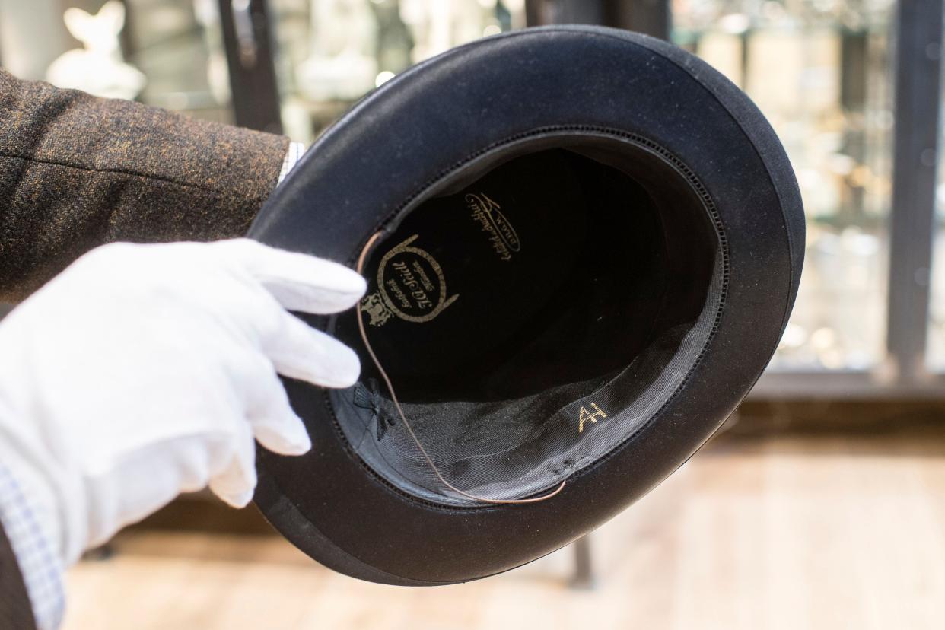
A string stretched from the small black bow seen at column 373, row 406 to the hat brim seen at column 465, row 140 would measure 0.158 m.
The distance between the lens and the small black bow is 0.657 m.
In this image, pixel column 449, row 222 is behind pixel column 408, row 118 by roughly 0.134 m.
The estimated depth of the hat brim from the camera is 0.570 m.
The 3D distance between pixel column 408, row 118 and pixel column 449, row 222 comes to 0.139 m.
